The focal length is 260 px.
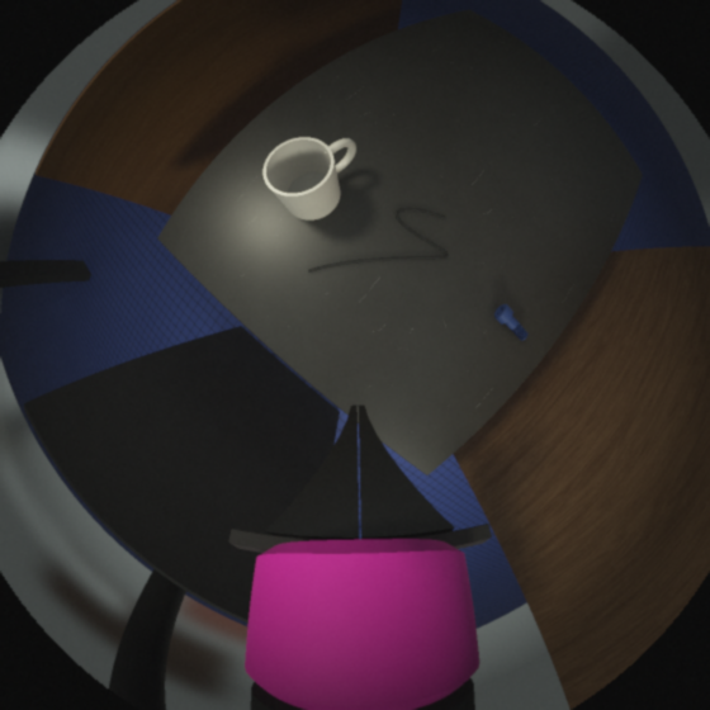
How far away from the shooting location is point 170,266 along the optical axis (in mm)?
1038

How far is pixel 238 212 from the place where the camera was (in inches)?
11.54

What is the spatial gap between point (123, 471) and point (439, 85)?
813 millimetres

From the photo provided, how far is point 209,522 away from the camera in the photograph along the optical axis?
33.8 cm

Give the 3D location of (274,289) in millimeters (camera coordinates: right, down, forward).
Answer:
(-104, -85, 317)

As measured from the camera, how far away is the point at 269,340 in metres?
0.332

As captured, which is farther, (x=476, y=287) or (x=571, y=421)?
(x=571, y=421)

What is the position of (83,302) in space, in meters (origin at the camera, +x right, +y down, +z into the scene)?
(-1.940, -0.375, 1.077)

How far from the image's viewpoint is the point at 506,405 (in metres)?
0.639

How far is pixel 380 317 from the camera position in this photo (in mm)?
322

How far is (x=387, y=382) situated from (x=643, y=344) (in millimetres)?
596

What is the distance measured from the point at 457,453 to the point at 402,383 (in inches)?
18.83

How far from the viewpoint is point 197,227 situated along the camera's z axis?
0.974 ft

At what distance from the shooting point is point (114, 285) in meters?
1.056

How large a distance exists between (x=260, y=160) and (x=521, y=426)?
0.759 metres

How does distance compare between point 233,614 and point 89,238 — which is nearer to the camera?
point 233,614

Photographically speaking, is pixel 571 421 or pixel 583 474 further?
pixel 571 421
